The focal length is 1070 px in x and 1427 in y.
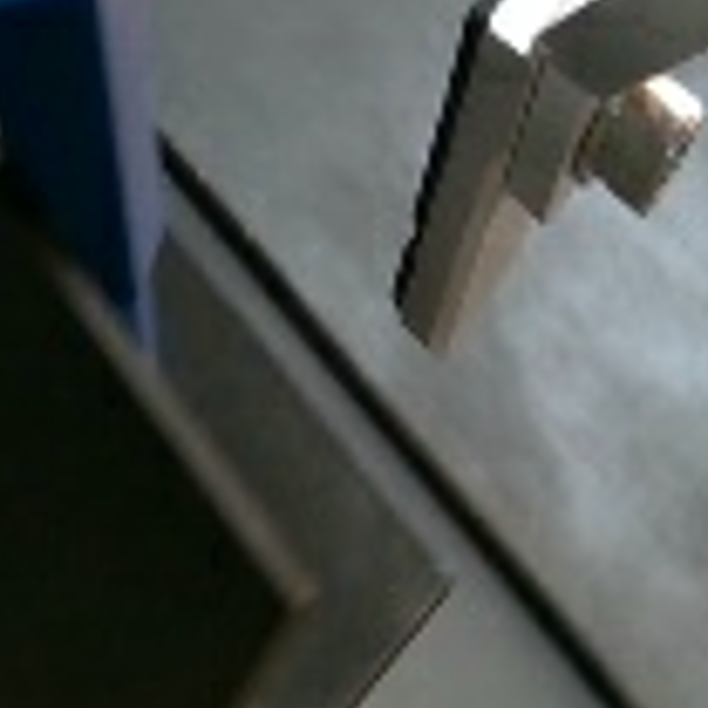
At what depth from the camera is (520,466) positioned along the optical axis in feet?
1.202

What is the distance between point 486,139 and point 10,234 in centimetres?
6.6

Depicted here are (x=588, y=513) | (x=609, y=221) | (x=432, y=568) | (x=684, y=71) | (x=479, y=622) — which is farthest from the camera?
(x=684, y=71)

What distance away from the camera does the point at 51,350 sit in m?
0.137

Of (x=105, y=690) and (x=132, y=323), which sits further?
(x=132, y=323)

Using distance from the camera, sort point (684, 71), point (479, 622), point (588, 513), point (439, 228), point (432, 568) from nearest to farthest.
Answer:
point (439, 228)
point (432, 568)
point (479, 622)
point (588, 513)
point (684, 71)

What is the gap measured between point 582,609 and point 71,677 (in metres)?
0.240

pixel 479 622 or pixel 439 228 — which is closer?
pixel 439 228

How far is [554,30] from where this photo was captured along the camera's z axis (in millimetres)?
104

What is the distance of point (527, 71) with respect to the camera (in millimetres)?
106

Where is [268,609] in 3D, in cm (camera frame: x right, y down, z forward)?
(-1.0, 2.2, 12.5)

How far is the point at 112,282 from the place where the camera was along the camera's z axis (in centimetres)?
16.0

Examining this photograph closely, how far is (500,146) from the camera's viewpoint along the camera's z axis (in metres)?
0.111

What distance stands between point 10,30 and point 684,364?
311 millimetres

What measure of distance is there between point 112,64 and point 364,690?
100 mm

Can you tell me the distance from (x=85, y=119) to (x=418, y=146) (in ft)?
0.953

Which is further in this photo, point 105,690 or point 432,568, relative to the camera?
point 432,568

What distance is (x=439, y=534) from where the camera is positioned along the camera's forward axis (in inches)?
13.46

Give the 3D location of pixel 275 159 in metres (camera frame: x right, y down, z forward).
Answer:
(-0.030, -0.055, 0.405)

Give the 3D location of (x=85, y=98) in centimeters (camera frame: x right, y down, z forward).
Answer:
(-3.4, -2.4, 13.1)

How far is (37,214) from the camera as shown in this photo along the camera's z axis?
0.470 feet

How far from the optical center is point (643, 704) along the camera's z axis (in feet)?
1.120

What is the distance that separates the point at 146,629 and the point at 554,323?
0.278m
